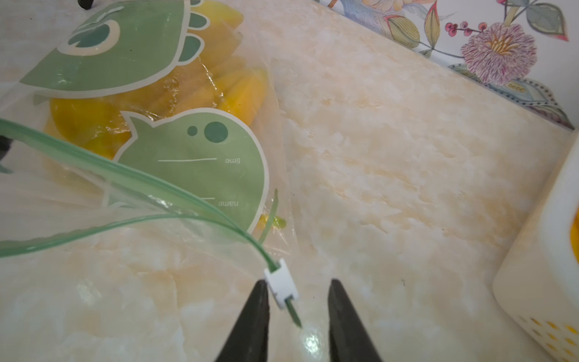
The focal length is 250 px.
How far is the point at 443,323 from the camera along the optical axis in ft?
0.657

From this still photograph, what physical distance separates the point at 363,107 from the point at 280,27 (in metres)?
0.202

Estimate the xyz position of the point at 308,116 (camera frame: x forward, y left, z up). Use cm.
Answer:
(29.9, -2.4, 7.6)

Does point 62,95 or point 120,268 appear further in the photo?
point 120,268

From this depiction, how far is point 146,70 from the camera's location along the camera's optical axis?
0.165 m

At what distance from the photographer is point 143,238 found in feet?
0.735

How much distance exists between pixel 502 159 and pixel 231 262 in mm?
323

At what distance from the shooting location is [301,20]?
0.401m

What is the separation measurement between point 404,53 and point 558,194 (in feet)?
1.013

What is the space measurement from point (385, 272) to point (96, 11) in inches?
21.15

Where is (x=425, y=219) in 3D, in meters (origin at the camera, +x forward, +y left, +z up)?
(0.241, -0.136, -0.034)

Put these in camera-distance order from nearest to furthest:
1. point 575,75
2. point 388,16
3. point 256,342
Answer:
point 256,342 < point 575,75 < point 388,16

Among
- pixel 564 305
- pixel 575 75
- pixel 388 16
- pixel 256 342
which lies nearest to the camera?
pixel 256 342

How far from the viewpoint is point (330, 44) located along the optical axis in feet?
1.223

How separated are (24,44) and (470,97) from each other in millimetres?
625

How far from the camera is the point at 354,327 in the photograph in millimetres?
73

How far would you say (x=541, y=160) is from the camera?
280mm

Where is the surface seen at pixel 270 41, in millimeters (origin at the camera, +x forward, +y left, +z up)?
(368, 29, 204)

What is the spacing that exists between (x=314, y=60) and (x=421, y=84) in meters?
0.161

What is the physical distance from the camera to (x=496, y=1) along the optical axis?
29.4 cm

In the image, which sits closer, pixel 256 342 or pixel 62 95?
pixel 256 342

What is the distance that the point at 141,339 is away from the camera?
192mm
